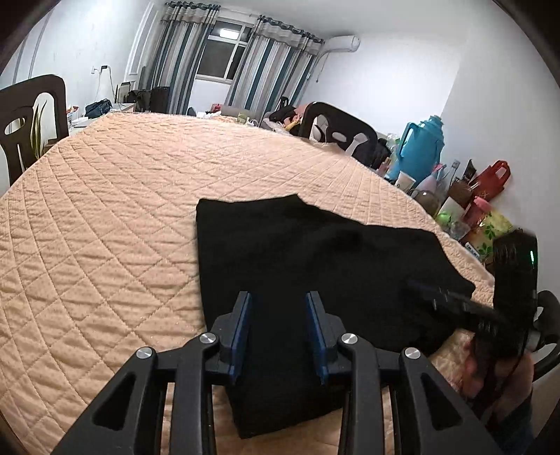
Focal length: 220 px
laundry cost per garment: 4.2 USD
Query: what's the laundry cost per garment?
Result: The laundry cost is 4.2 USD per garment.
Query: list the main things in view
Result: Black garment, peach quilted cover, blue jug, chairs, striped curtains, window, gripper fingers
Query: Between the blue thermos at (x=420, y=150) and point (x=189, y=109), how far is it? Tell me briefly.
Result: Roughly 220 centimetres in a straight line.
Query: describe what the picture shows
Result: A dark garment lies on a peach quilted cover in a white-walled room, with gripper fingers in the foreground and chairs, a blue jug and striped curtains around it.
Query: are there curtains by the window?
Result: Yes, striped curtains hang on both sides of the window.
